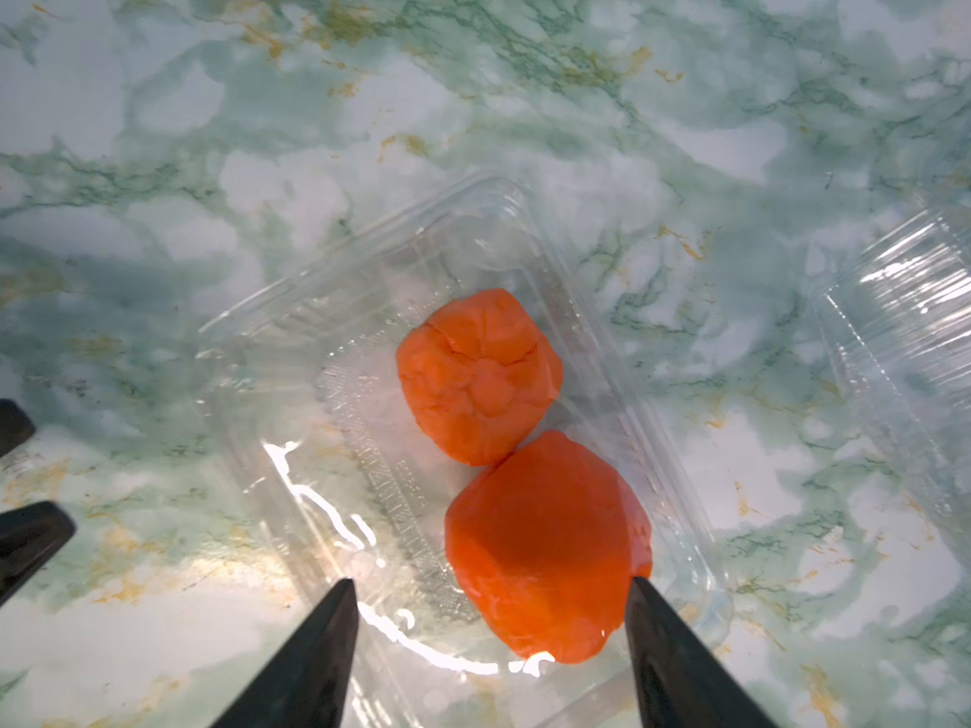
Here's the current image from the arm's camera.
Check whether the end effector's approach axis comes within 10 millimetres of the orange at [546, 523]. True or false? false
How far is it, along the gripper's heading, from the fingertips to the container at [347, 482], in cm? 9.1 centimetres more.
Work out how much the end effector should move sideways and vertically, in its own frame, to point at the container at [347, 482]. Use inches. Go 2.5 inches left and 1.9 inches down.
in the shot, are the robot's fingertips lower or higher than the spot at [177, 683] In the shot, the robot's fingertips appear higher than the spot at [177, 683].
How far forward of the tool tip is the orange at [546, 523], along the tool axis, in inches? About 1.6 inches, forward only.
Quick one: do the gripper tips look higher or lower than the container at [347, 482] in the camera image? In the camera image, the gripper tips appear lower than the container at [347, 482].
